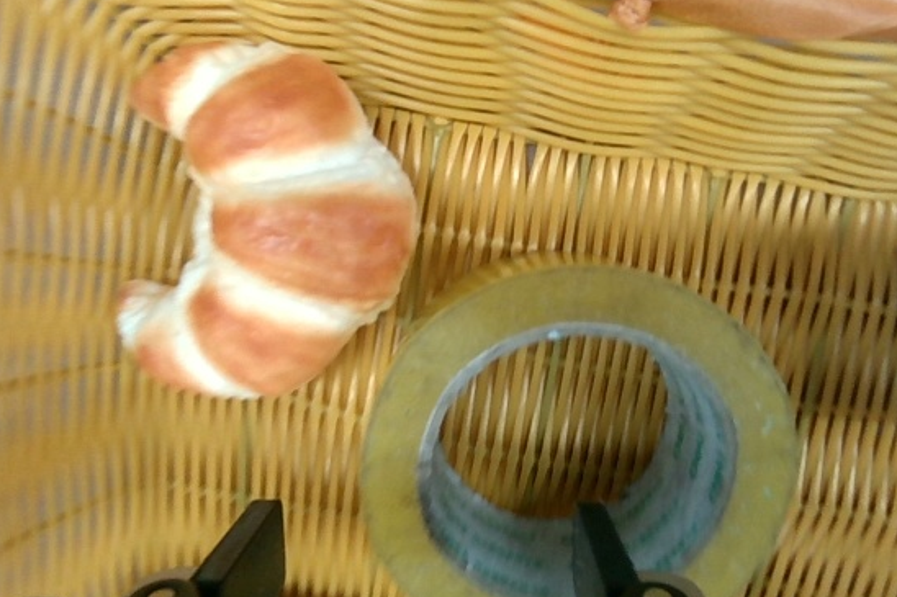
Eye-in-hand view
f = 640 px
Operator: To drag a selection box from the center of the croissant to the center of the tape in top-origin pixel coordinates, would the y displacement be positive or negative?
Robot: positive
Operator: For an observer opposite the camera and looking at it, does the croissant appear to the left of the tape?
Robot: no
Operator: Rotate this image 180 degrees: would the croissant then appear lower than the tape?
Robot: yes
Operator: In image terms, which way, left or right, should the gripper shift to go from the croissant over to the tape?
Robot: right
